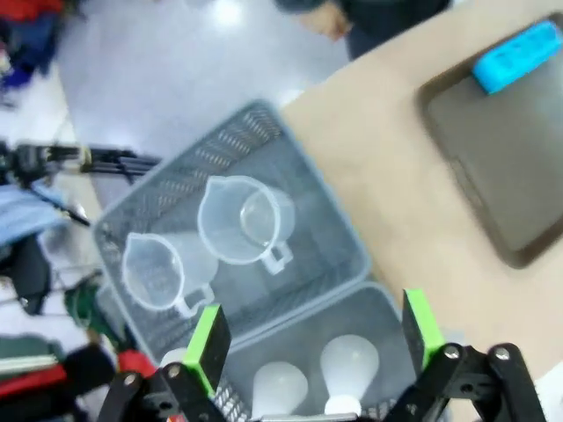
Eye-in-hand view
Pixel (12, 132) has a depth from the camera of 74.2 inches.
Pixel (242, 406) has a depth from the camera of 18.0 inches.
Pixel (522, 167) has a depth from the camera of 14.4 inches.
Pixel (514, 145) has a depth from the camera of 14.5 inches.
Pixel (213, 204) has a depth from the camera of 14.8 inches.
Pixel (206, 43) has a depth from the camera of 57.7 inches.
